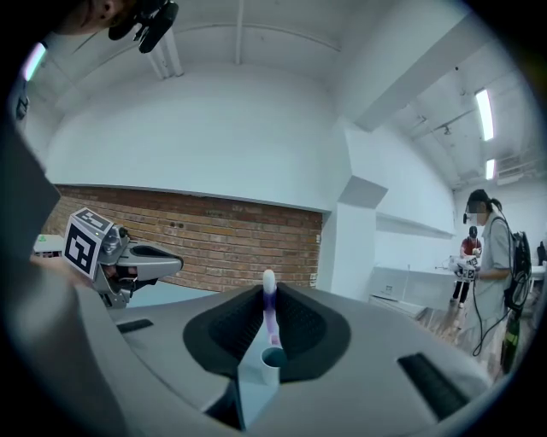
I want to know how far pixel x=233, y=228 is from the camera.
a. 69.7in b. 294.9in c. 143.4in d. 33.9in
d
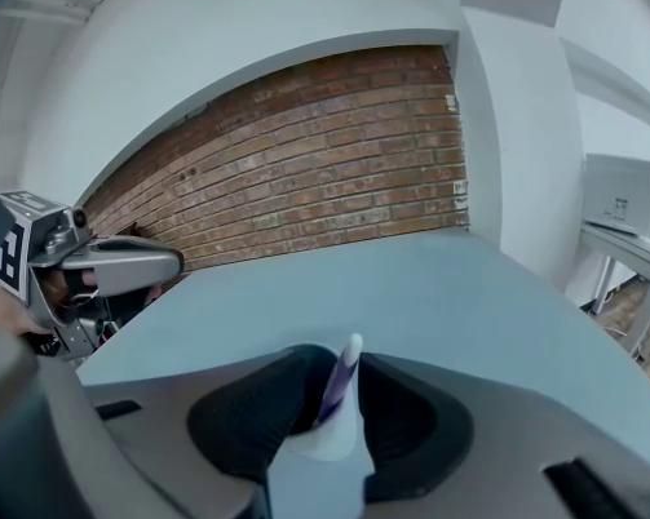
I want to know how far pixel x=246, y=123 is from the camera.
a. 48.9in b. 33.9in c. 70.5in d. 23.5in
d
